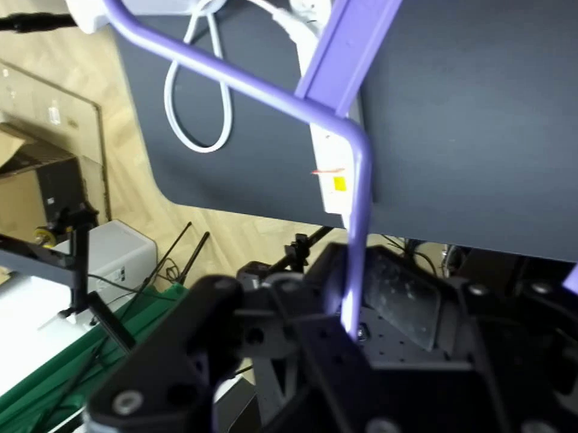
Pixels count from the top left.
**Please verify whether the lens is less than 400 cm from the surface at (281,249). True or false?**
true

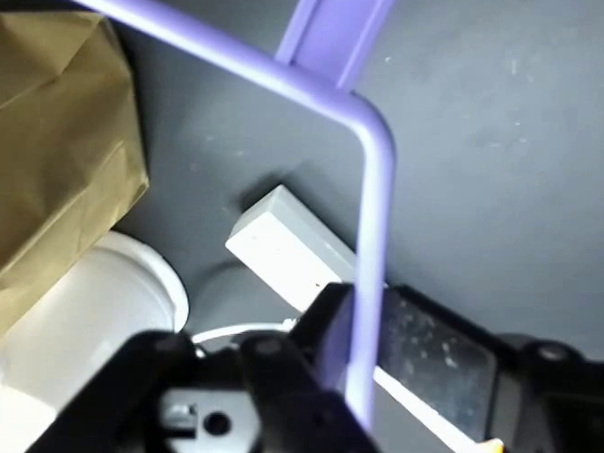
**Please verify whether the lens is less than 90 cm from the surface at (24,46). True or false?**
true

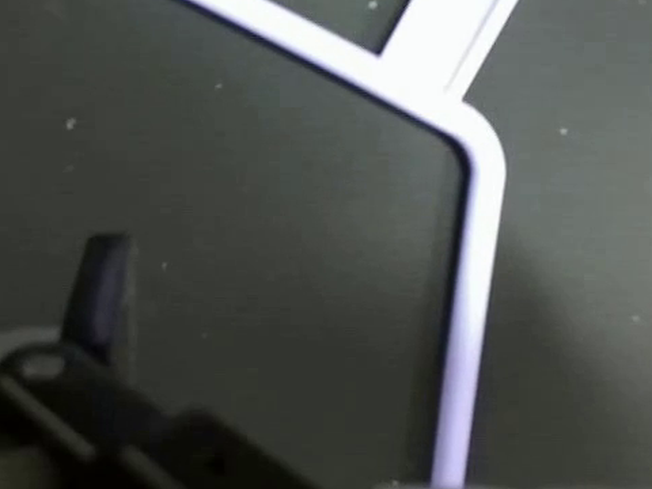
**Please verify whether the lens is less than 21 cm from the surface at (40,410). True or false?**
true

